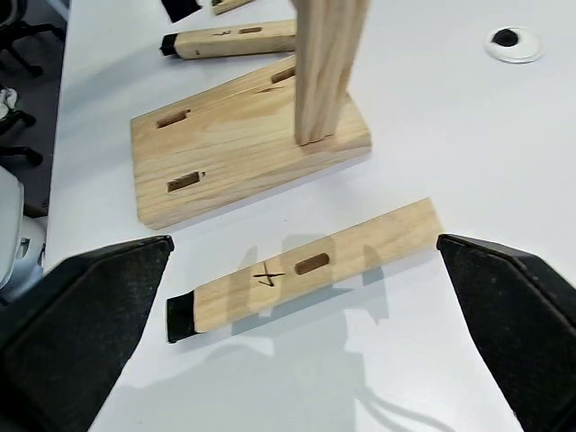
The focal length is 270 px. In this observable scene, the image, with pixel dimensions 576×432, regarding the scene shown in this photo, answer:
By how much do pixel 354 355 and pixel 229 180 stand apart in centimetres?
18.8

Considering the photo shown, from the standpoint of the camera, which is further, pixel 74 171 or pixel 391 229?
pixel 74 171

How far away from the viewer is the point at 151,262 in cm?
8.7

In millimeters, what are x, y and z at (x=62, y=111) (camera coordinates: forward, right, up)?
(391, -341, 169)

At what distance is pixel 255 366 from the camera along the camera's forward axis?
221 mm

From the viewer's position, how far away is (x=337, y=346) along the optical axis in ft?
0.70

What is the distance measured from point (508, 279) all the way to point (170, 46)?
457mm

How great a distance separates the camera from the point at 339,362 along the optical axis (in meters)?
0.21

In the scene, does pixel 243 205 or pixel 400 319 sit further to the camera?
pixel 243 205

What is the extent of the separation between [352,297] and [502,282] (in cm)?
16.5

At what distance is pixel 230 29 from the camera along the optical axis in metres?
0.36

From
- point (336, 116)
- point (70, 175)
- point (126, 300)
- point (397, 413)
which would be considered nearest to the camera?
point (126, 300)

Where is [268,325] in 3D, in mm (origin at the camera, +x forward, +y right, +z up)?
(231, -26, -82)

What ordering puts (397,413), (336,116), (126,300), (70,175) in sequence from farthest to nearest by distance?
(70,175) > (336,116) > (397,413) > (126,300)

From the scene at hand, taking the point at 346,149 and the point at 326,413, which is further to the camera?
the point at 346,149

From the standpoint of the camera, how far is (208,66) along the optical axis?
1.226 ft

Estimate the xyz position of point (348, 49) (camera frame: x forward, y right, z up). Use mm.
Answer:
(189, 34, 123)

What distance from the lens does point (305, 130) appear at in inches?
9.80

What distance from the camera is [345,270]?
0.21 metres

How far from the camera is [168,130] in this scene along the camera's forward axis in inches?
11.66

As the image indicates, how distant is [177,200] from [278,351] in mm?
167

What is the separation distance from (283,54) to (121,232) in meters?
0.29

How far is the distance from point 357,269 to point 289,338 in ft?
0.26
